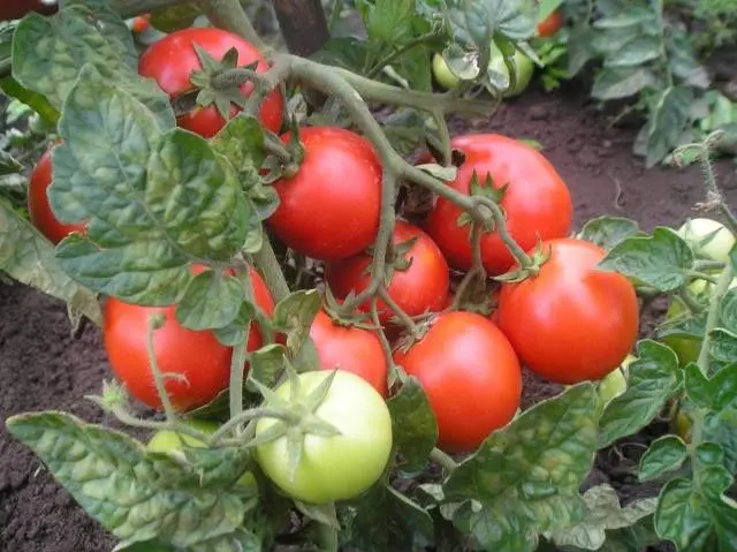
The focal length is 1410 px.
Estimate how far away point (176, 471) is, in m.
0.551
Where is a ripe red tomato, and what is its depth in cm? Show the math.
Position in the image: (172, 352)
Edge pixels: (107, 354), (263, 343)
Apparent span = √((263 − 107)² + (354 − 343)²) = 156 px
Physical span ≈ 6.8 cm
Distance = focal length × physical span / apparent span = 1410 × 6.8 / 156 = 61.5 cm
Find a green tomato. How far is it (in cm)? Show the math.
Position in the image: (333, 452)
Edge pixels: (287, 493), (375, 391)
Apparent span = √((375 − 287)² + (493 − 391)²) = 135 px
Physical span ≈ 5.3 cm
Distance = focal length × physical span / apparent span = 1410 × 5.3 / 135 = 55.4 cm
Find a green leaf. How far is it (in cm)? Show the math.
Position in the image: (138, 197)
Edge pixels: (74, 89), (189, 278)
Apparent span = √((189 − 74)² + (278 − 89)²) = 221 px
Physical span ≈ 8.7 cm
Distance = focal length × physical span / apparent span = 1410 × 8.7 / 221 = 55.5 cm
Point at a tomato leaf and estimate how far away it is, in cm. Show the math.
Position in the image: (641, 392)
Edge pixels: (602, 447), (669, 348)
Apparent span = √((669 − 602)² + (447 − 348)²) = 120 px
Physical span ≈ 5.4 cm
Distance = focal length × physical span / apparent span = 1410 × 5.4 / 120 = 63.5 cm
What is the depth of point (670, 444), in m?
0.622
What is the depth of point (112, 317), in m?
0.626
